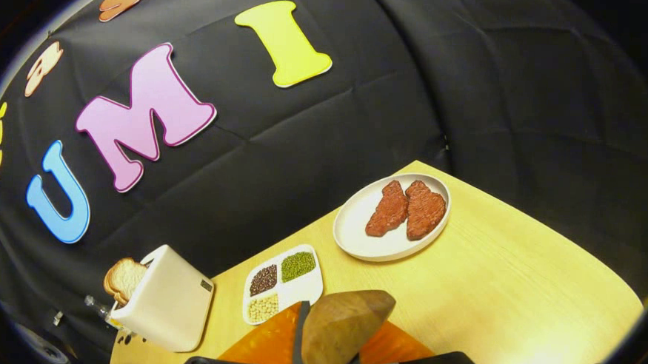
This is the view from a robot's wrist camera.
* **viewer distance to the point at x=314, y=144:** 59 cm
* **viewer distance to the point at x=184, y=46:** 43 cm
* **viewer distance to the point at x=426, y=242:** 28 cm
* **viewer distance to the point at x=189, y=174:** 51 cm
* **viewer distance to the point at x=272, y=357:** 7 cm
* **viewer distance to the point at x=185, y=161:** 50 cm
* **point-to-point distance the point at x=189, y=174–the point at x=279, y=308:** 41 cm
